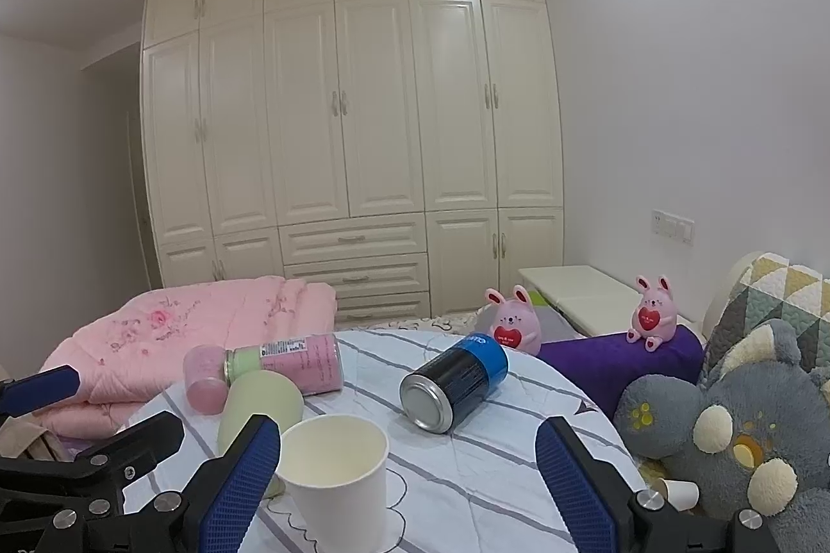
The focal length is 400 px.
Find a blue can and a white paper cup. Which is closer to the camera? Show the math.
Blue can: pixel (450, 387), depth: about 35.5 cm
White paper cup: pixel (332, 471), depth: about 25.7 cm
Comparison: 25.7 < 35.5
Closer to the camera: white paper cup
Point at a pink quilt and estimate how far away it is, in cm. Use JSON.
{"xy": [125, 355], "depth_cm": 89.7}
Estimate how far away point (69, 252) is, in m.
2.05
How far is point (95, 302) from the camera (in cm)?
239.0
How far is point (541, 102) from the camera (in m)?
1.83
